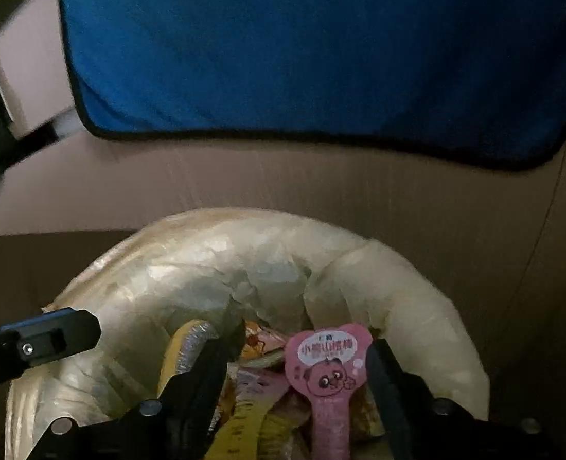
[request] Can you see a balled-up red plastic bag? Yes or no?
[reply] No
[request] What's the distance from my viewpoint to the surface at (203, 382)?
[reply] The depth is 8.4 cm.
